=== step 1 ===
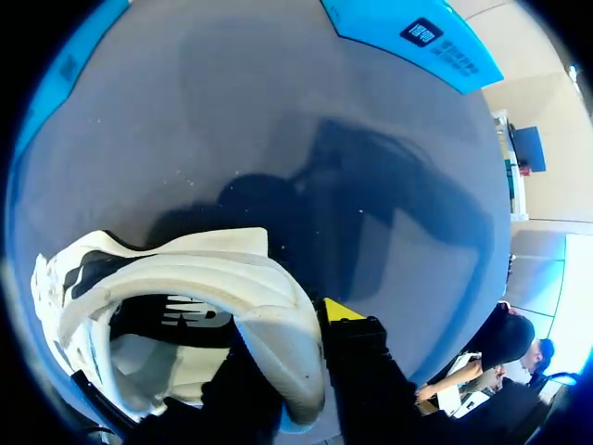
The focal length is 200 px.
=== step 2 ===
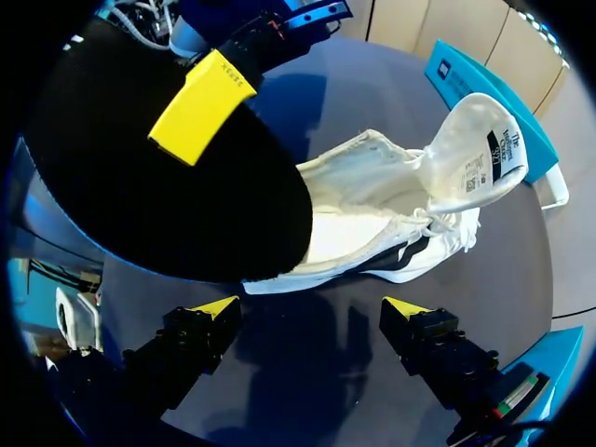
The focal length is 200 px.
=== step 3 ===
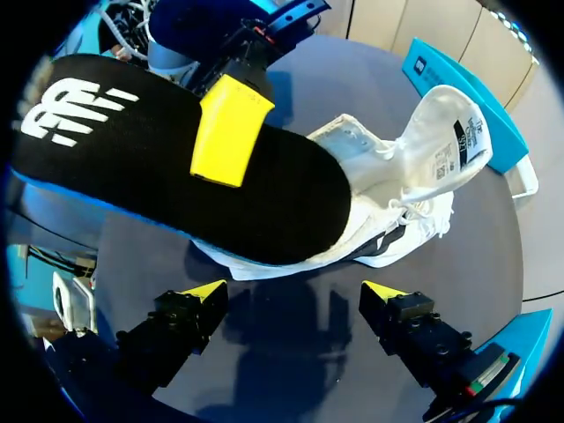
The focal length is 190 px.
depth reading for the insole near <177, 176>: 0.053 metres
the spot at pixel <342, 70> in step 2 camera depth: 0.339 metres
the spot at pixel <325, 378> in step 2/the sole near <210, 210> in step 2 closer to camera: the sole near <210, 210> in step 2
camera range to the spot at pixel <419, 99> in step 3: 0.322 metres
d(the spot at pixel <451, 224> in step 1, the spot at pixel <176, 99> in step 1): 0.375 metres
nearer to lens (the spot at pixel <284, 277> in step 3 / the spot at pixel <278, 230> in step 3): the spot at pixel <278, 230> in step 3
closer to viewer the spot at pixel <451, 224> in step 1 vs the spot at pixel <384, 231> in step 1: the spot at pixel <384, 231> in step 1
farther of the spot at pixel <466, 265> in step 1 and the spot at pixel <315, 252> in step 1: the spot at pixel <466, 265> in step 1
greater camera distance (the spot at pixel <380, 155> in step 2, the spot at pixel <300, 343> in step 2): the spot at pixel <300, 343> in step 2
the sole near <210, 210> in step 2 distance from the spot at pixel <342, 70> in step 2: 0.468 metres
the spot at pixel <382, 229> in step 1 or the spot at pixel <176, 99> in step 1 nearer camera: the spot at pixel <176, 99> in step 1
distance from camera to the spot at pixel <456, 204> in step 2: 0.089 metres
